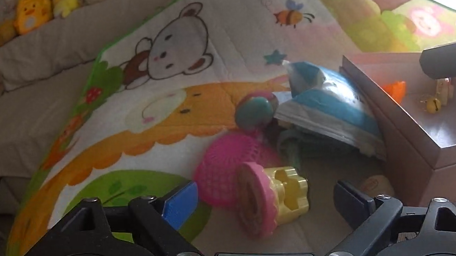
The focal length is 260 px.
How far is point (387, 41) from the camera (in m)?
0.45
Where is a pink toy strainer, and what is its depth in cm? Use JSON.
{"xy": [216, 172], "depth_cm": 20.5}
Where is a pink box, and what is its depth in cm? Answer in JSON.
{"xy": [453, 153], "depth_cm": 14.2}
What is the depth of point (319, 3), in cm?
50.2
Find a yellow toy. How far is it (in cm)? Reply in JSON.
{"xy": [272, 195], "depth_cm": 15.2}
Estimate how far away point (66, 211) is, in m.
0.19
